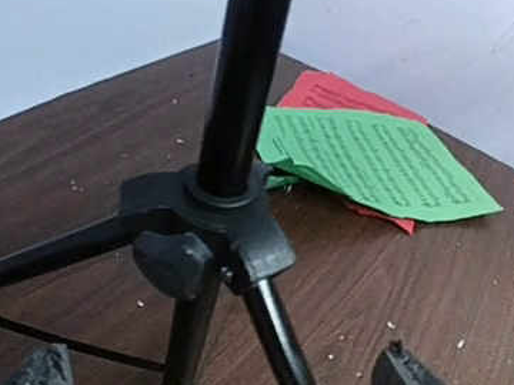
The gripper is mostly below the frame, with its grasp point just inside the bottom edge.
Question: How much left-right adjustment before the fingers are lined up with the tall black tripod music stand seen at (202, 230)? Measure in centimeters.
Answer: Left: 0.7 cm.

Question: How far ahead of the fingertips is the tall black tripod music stand, measured along the gripper's pointing direction? Measure in centimeters.
Answer: Around 6.7 cm.

